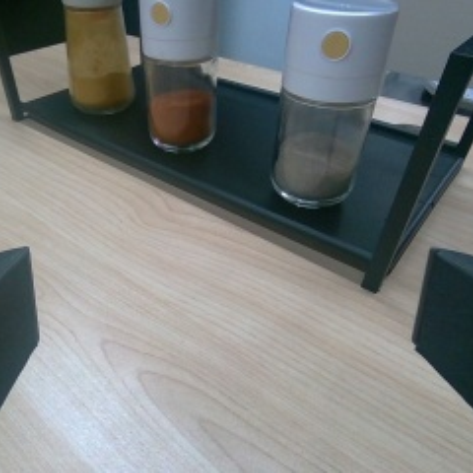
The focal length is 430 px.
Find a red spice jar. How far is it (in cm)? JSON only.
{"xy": [180, 20], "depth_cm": 31.7}
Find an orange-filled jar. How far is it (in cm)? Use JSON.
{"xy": [101, 87], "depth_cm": 45.4}
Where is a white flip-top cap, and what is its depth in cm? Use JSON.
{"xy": [339, 38], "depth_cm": 24.1}
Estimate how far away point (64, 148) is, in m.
0.46
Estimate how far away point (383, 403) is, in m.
0.21
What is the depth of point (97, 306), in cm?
27.2
